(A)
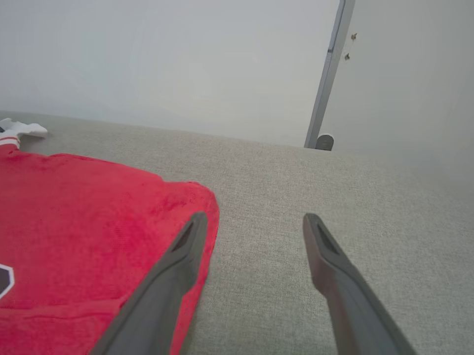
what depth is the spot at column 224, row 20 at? Approx. 43.4 cm.
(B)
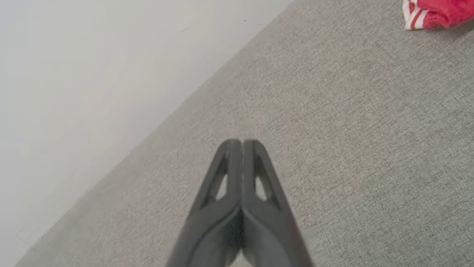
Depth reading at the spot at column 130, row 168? Approx. 45.8 cm.
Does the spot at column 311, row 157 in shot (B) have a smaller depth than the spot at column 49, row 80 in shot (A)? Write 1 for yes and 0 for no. 1
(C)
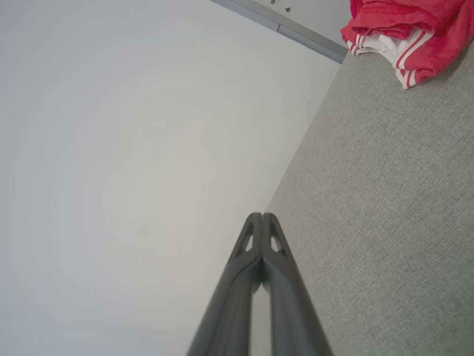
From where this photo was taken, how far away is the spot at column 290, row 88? Approx. 53.1 cm.
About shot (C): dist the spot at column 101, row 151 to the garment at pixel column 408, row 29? Approx. 58.0 cm.
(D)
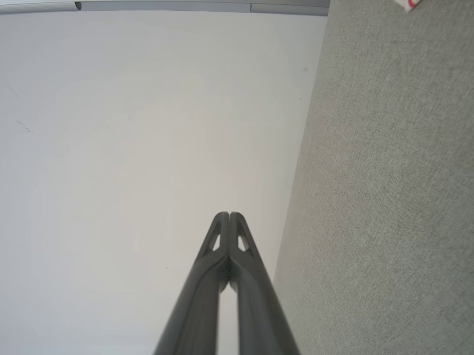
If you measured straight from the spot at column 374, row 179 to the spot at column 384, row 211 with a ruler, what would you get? Approx. 2.7 cm.
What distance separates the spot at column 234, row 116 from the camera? Approx. 53.7 cm.
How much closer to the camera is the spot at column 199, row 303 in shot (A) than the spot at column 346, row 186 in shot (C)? 5.0 cm.
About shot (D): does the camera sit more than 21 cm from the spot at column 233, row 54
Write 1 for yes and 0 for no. 1
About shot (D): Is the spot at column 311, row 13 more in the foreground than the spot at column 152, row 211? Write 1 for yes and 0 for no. 1
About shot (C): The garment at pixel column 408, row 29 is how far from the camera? Approx. 18.4 cm.
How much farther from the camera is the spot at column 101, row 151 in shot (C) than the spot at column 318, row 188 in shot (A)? 27.4 cm.
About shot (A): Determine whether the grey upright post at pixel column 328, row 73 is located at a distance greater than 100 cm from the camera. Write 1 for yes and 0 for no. 0
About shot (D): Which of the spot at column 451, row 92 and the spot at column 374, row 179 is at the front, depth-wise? The spot at column 451, row 92.
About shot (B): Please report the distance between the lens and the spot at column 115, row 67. Approx. 57.5 cm.
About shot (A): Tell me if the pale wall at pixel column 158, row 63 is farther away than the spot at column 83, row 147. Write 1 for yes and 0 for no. 1
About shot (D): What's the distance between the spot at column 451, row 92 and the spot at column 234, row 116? Approx. 42.9 cm.
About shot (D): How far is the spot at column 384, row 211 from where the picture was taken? Approx. 18.9 cm.
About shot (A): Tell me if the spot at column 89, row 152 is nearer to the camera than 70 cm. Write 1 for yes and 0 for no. 1
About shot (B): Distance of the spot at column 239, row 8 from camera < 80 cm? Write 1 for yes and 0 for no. 1
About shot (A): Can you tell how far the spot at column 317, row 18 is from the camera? Approx. 40.8 cm.
